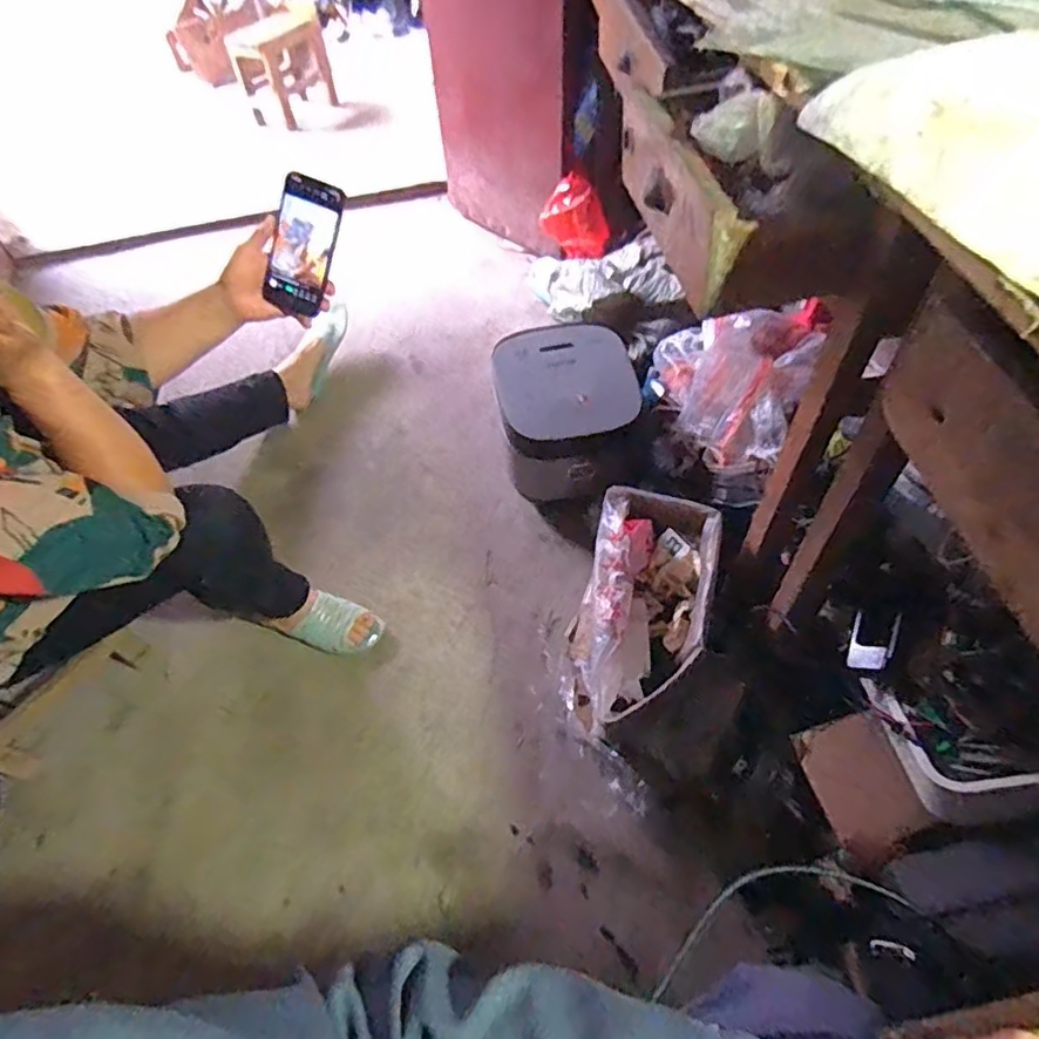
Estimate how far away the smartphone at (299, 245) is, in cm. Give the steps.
Edges: (318, 179), (290, 315)
Real size across the line of sight ~ 17.6 cm
Apparent size = sqrt((318 - 290)**2 + (315 - 179)**2) = 139 px
Focal length ~ 670 px
Distance from the camera = focal length * real size / apparent size = 670 * 17.6 / 139 = 84.8 cm
